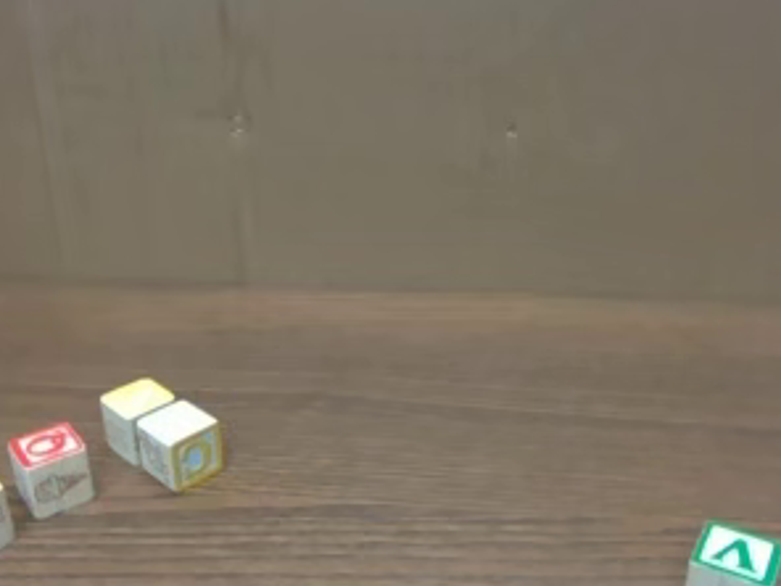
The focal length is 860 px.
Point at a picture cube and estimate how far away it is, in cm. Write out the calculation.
Position in the image: (180, 434)
Edges: (173, 405), (189, 485)
Size in pixels = sqrt((189 - 173)^2 + (485 - 405)^2) = 82 px
Real size ≈ 4.1 cm
Depth = focal length * real size / size in pixels = 860 * 4.1 / 82 = 43.0 cm
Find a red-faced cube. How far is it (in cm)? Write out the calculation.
Position in the image: (51, 452)
Edges: (39, 430), (65, 508)
Size in pixels = sqrt((65 - 39)^2 + (508 - 430)^2) = 82 px
Real size ≈ 4.0 cm
Depth = focal length * real size / size in pixels = 860 * 4.0 / 82 = 42.0 cm
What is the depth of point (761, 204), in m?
0.577
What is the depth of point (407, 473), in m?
0.434
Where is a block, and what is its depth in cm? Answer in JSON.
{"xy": [737, 558], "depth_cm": 32.8}
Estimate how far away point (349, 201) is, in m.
0.619
